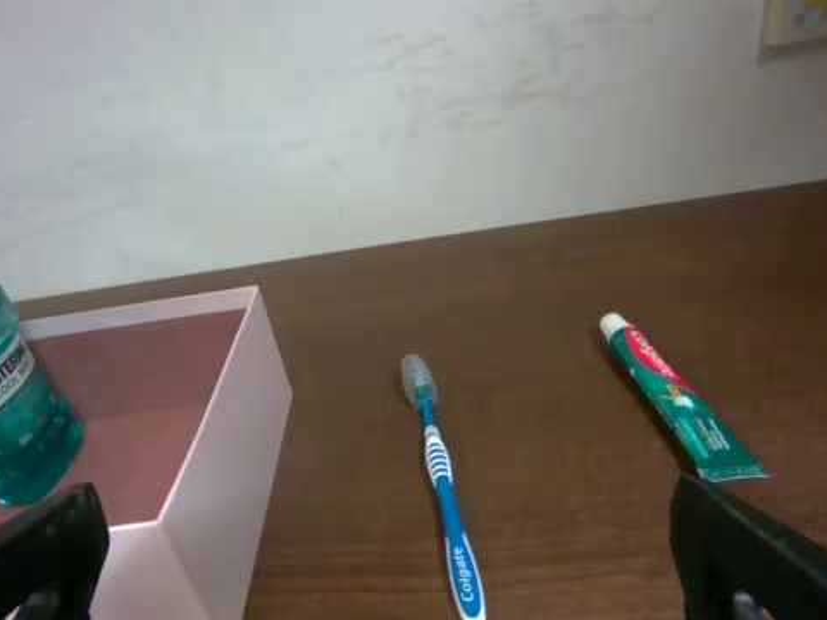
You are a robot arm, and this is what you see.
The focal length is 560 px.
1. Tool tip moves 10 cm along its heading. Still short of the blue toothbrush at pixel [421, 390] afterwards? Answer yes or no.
Yes
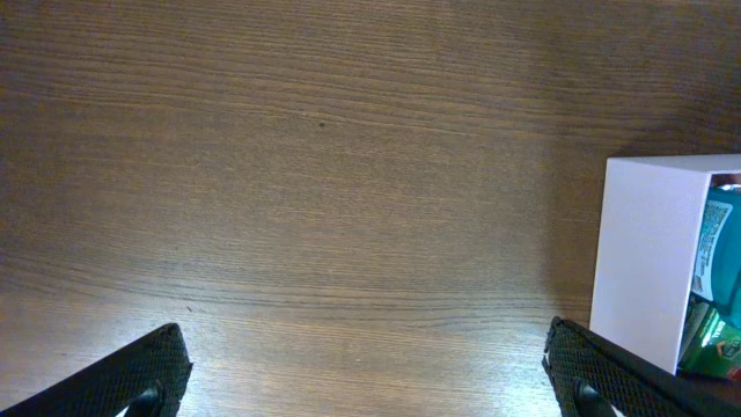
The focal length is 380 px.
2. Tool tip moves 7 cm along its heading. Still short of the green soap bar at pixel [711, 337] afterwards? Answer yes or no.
Yes
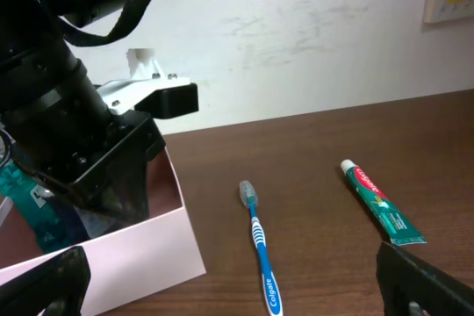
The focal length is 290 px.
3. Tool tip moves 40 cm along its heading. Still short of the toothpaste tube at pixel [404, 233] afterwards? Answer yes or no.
No
